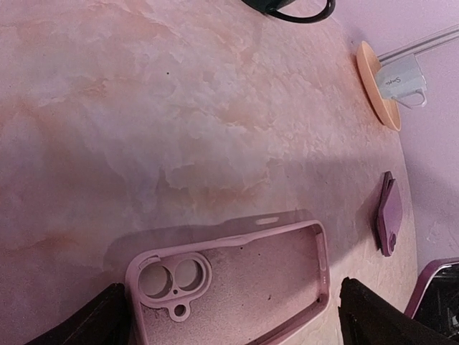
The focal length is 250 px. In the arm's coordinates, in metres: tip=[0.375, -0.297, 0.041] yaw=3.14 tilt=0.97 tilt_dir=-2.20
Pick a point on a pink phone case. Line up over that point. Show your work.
Pink phone case: pixel (259, 278)
Going straight down, the gripper lands at: (191, 287)
Offset right in the picture ≈ 0.048 m
Offset up in the picture ≈ 0.000 m
Picture right, in the arm's axes = (cos(yaw), sin(yaw)) = (cos(3.14), sin(3.14)) = (-1.000, 0.002)
Picture up, in the arm's axes = (-sin(yaw), cos(yaw)) = (-0.002, -1.000)
Move = offset right × picture right + offset up × picture up = 0.048 × (-1.000, 0.002) + 0.000 × (-0.002, -1.000) = (-0.048, 0.000) m
New position = tip + move = (0.375, -0.297) + (-0.048, 0.000) = (0.327, -0.297) m
Distance to move = √((-0.048)² + 0.000²) = 0.048 m
Lined up to begin with (within 0.02 m)? 0.048 ≥ 0.02, so no
